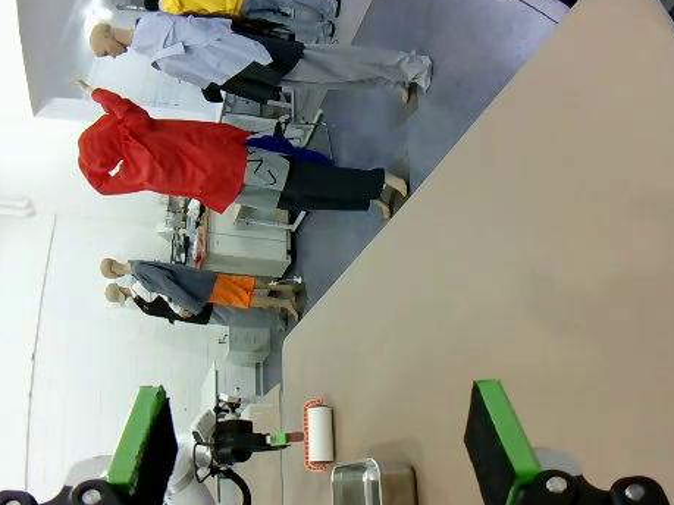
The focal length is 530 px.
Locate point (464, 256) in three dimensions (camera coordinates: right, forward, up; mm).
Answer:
(149, 609, -4)

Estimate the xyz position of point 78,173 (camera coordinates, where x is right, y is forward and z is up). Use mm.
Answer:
(-2357, 4437, 722)

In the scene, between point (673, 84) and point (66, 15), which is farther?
point (66, 15)

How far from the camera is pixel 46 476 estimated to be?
4097mm

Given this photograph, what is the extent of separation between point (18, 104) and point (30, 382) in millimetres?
2518

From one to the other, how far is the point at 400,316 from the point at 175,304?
13.637 ft

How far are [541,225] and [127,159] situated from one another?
7.627 ft

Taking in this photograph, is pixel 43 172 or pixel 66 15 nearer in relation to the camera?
pixel 66 15

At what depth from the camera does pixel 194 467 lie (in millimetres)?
980

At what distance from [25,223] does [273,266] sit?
2.558 m

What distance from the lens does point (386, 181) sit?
2.688 metres

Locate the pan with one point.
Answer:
(376, 502)

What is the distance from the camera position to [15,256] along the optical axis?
454.2cm

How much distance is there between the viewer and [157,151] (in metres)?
2.420

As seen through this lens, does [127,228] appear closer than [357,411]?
No

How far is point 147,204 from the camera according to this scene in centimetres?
533.4

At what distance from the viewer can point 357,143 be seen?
335.1 cm

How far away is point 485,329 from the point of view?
554mm

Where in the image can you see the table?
(561, 222)
